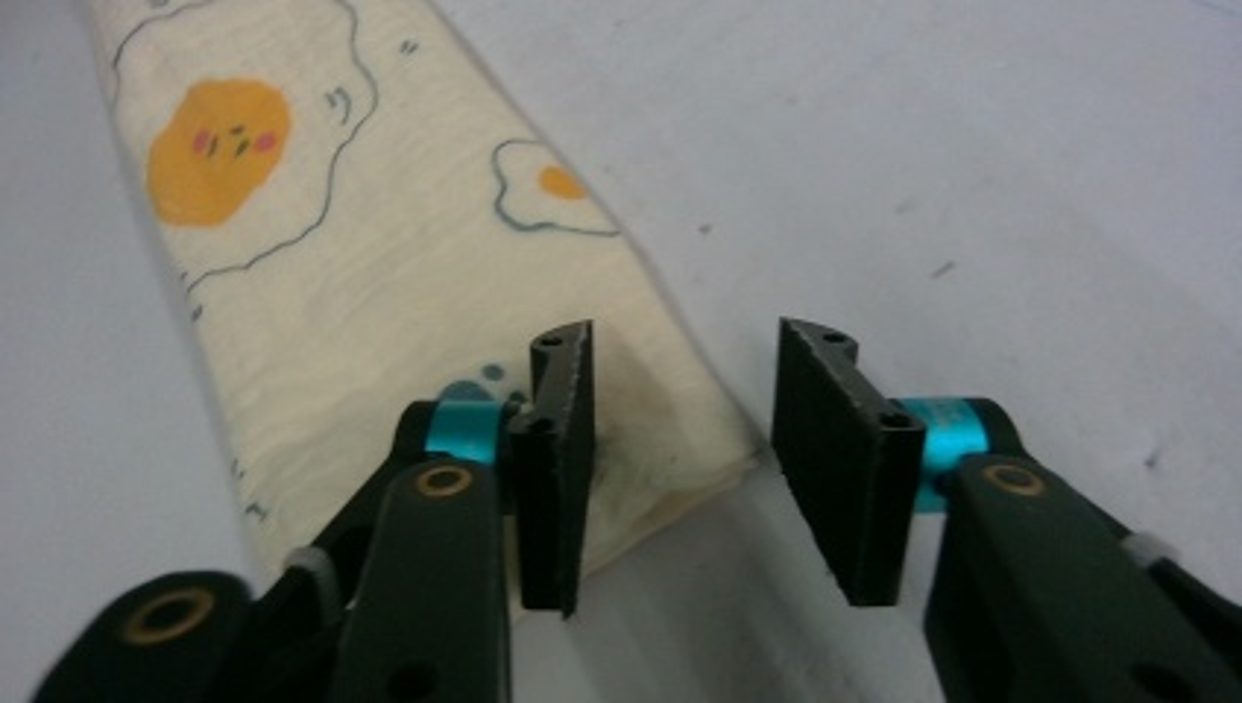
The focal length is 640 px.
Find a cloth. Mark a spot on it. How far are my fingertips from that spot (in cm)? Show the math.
Where the fingertips would meet: pixel (670, 387), depth ≈ 11.2 cm
Cloth: pixel (391, 238), depth ≈ 11.8 cm
Ahead = object depth − fingertip depth = 11.8 − 11.2 = 0.6 cm
Right of the fingertips ≈ -5.1 cm
Down from the fingertips ≈ -2.7 cm
Total distance = √(ahead² + right² + down²) = √(0.6² + (-5.1)² + (-2.7)²) = 5.8 cm
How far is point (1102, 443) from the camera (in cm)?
9.5
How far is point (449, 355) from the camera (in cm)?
10.4
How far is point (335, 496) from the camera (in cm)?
9.6
